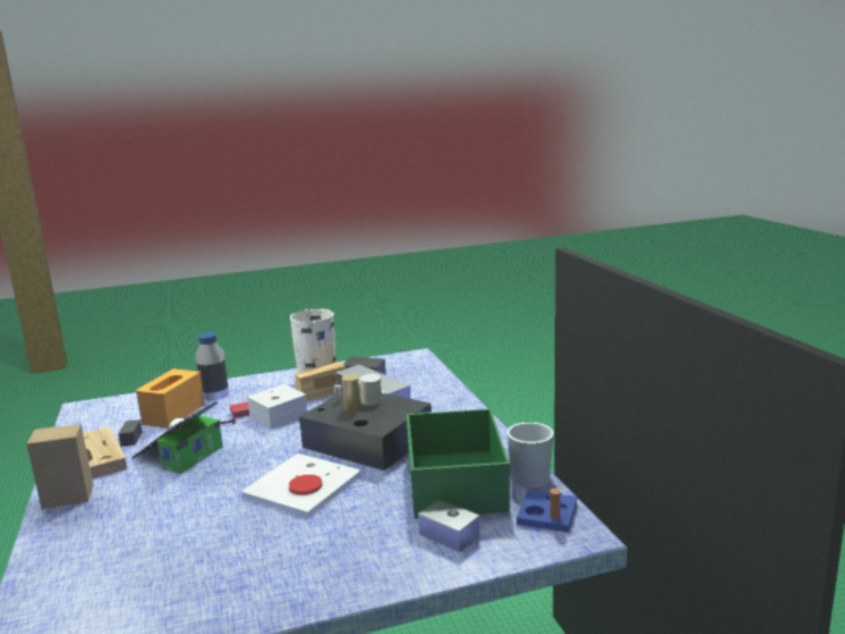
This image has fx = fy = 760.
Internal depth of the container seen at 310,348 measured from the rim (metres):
0.13
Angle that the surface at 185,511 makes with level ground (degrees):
0
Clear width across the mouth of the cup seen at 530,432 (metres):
0.06
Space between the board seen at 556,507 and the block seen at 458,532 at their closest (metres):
0.05
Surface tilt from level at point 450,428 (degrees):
90
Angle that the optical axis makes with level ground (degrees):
17
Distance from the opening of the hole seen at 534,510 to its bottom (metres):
0.01
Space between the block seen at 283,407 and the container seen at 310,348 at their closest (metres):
0.07
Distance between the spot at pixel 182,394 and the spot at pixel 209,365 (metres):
0.08
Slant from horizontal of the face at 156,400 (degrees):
89
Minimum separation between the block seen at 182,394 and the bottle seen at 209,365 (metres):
0.02
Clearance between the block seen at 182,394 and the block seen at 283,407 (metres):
0.11
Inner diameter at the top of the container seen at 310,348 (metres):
0.07
